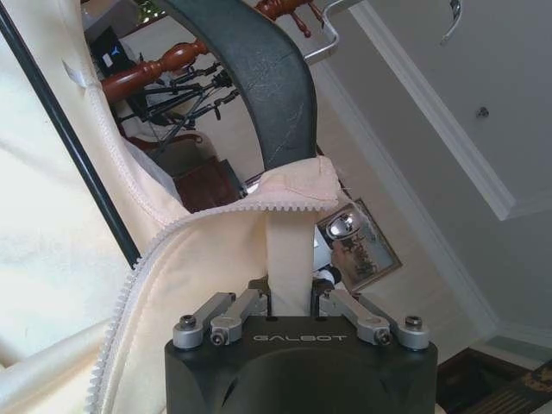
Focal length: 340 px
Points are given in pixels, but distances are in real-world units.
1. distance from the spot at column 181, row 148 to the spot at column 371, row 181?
roughly 197 centimetres
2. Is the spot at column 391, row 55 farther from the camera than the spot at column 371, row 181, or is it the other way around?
the spot at column 371, row 181
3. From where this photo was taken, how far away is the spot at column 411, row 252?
roughly 343 centimetres
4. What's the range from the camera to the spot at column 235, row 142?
roughly 371 centimetres
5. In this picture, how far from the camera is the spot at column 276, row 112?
roughly 18 centimetres
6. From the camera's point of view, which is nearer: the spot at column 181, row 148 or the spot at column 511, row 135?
the spot at column 511, row 135
